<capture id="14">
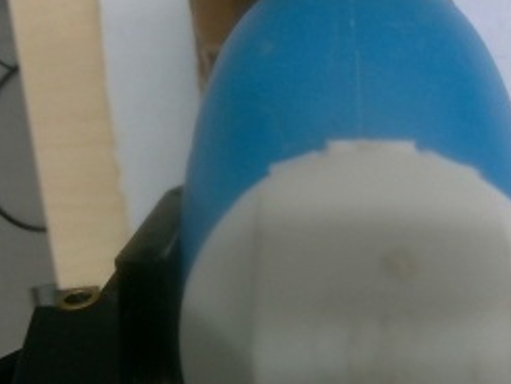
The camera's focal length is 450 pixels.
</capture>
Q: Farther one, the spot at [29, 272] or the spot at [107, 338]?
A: The spot at [29, 272]
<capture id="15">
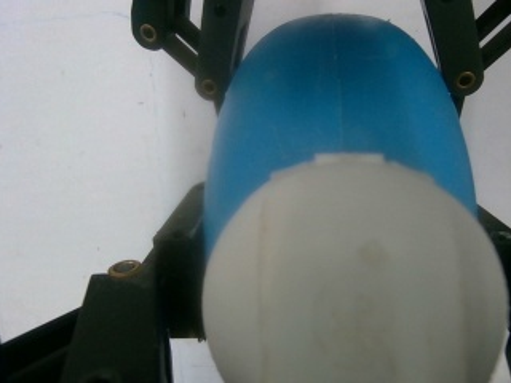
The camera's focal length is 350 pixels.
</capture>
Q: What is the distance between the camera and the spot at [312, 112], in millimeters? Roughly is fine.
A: 71mm
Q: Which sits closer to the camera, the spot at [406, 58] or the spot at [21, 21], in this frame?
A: The spot at [406, 58]
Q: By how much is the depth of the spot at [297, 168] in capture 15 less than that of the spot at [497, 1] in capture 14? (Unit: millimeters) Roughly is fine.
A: 240mm
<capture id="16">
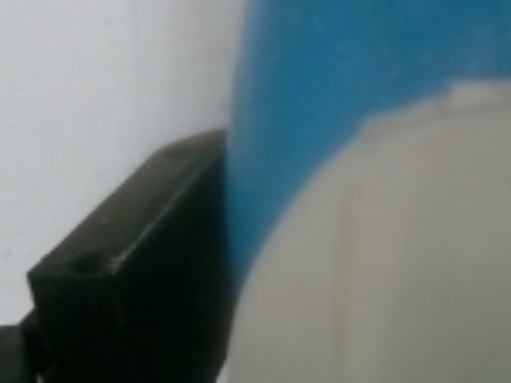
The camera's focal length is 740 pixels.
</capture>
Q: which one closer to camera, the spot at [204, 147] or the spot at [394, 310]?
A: The spot at [394, 310]
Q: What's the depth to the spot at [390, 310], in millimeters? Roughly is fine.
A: 60mm
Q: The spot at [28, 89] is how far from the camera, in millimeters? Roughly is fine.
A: 345mm
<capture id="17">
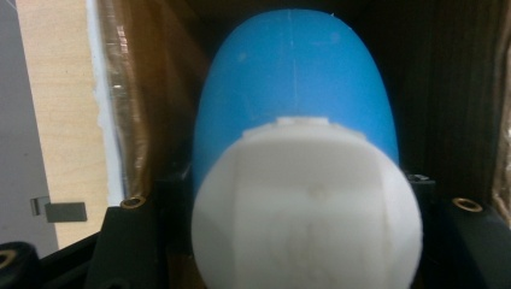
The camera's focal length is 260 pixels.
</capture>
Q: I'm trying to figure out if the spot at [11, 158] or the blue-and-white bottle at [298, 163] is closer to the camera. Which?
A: The blue-and-white bottle at [298, 163]
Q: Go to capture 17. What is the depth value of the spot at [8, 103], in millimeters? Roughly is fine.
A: 1004mm
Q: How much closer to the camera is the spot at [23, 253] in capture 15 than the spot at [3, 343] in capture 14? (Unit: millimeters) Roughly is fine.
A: 903mm
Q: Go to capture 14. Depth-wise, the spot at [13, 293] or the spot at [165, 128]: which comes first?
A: The spot at [165, 128]
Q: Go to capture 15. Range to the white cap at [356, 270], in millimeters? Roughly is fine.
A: 53mm
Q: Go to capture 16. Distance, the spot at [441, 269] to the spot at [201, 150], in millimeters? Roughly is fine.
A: 48mm
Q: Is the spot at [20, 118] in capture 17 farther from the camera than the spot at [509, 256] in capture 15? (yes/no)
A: Yes
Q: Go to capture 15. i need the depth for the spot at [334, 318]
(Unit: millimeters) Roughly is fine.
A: 52mm
